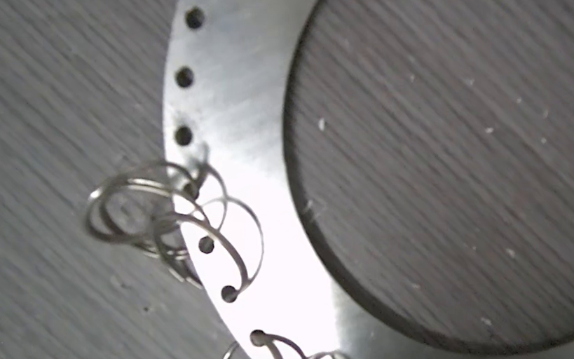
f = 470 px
If I'm looking through this camera, how far away is the spot at (12, 246) in cm? Format: JSON
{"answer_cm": 13.2}
distance camera the spot at (75, 285)
Use cm. Format: JSON
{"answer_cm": 12.7}
Work out how far the spot at (333, 32) is from the camera's viewpoint. Use cm. Format: JSON
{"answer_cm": 10.3}
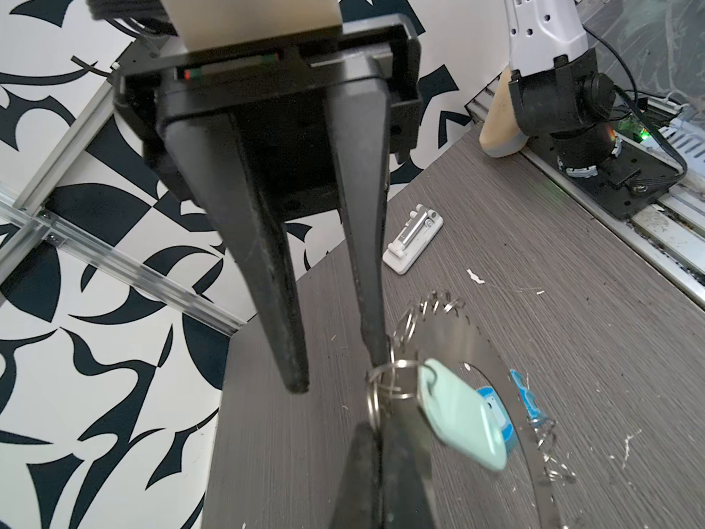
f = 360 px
If I'm looking through this camera, how far away is the spot at (577, 126) in cm? Format: JSON
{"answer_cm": 35.0}
distance camera the spot at (205, 342)
Use cm. Format: JSON
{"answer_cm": 85.4}
Work out how far the spot at (248, 211) is from the camera's viewpoint. Use cm. Format: JSON
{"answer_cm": 10.6}
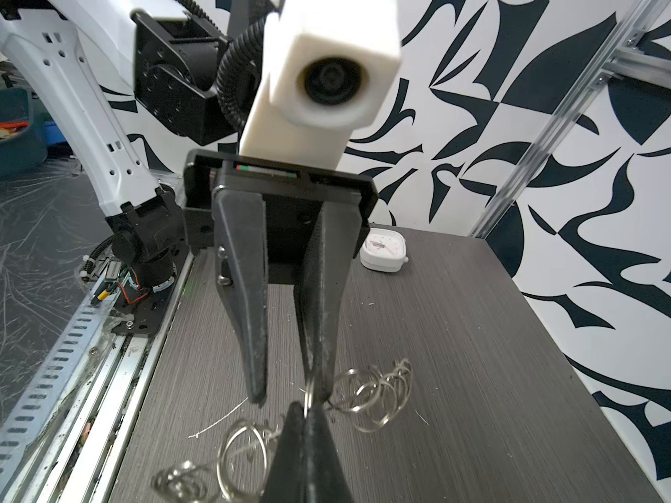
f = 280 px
If I'm looking through this camera, how far away is the spot at (589, 110) in cm? Format: JSON
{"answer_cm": 64.3}
distance camera the spot at (439, 270)
Use cm. Format: JSON
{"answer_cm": 66.3}
Work out how far the spot at (419, 67) is from the camera's viewpoint. Use cm. Format: JSON
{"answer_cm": 59.1}
